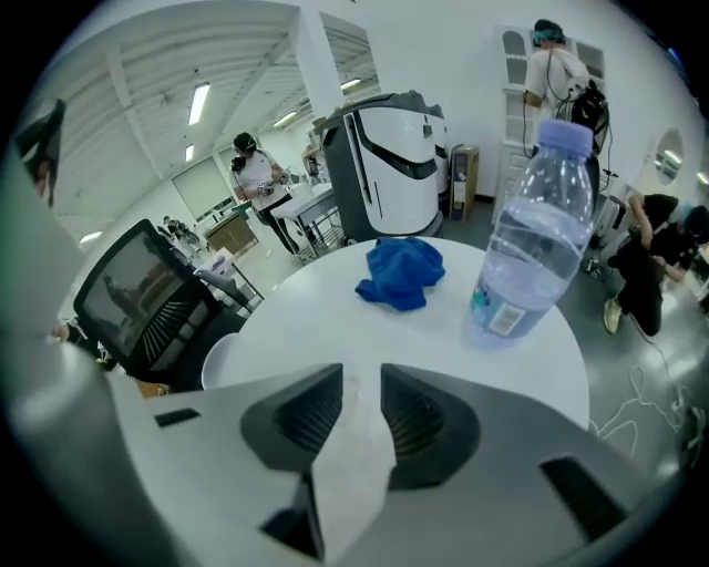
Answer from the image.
Input: Please report the distance between the lens and the crumpled blue cloth at x=402, y=272. [millimeters]
Output: Close to 197 millimetres.
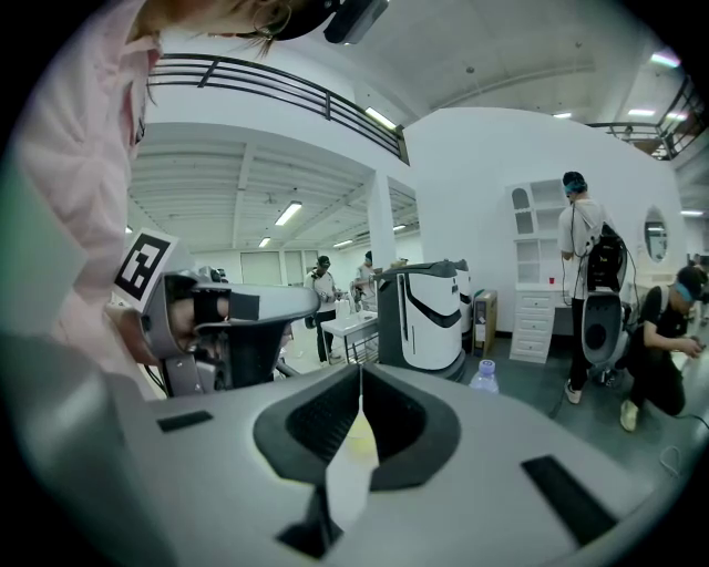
Input: Please report the distance between the lens and the spot at x=400, y=351. [millimeters]
Output: Close to 1322 millimetres.
